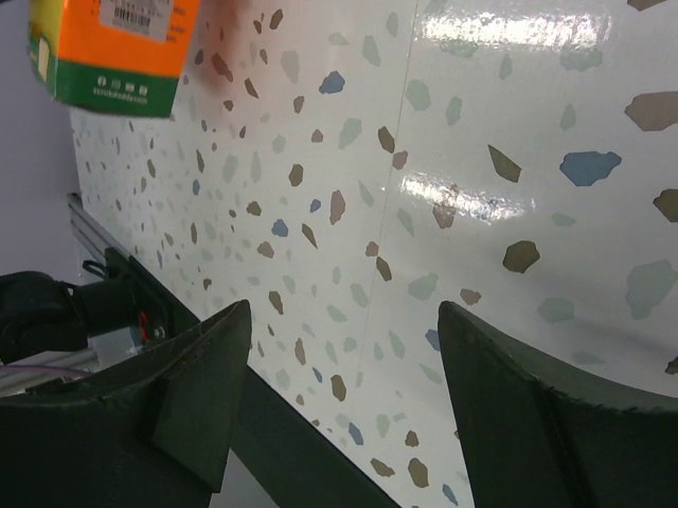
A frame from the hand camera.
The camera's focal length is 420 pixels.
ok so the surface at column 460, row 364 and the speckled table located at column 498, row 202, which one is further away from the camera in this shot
The speckled table located at column 498, row 202
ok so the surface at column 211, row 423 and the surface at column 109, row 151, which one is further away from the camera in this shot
The surface at column 109, row 151
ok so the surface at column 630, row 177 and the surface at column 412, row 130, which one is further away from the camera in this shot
The surface at column 412, row 130
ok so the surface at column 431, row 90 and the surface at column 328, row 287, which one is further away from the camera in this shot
The surface at column 328, row 287
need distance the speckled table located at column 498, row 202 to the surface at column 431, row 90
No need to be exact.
6 centimeters
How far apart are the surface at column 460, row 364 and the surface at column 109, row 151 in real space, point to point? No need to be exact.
52 centimeters
